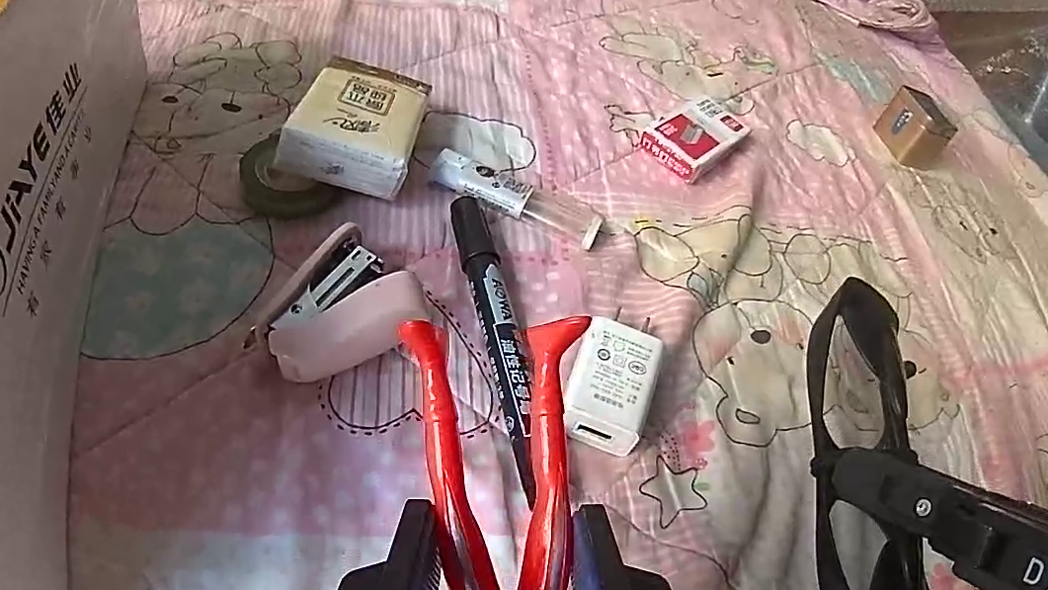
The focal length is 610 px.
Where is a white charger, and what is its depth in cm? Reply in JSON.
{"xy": [613, 385], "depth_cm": 21.4}
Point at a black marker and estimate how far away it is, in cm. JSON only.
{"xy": [495, 326], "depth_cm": 22.5}
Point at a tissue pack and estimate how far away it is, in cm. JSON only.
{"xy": [357, 128], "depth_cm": 23.3}
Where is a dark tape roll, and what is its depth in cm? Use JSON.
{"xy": [278, 183], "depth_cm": 24.3}
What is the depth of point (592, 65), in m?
0.349
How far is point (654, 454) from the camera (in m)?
0.223
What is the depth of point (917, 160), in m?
0.399
